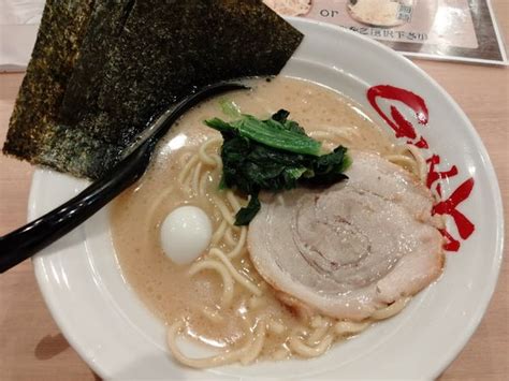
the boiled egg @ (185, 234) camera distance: 35.9 cm.
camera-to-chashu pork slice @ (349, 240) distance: 36.5 cm.
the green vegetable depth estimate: 36.9 cm.
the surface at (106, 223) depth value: 37.0 cm.
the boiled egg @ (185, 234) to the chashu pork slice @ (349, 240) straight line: 8.0 cm.
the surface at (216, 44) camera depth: 40.4 cm.
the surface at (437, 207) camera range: 37.1 cm.
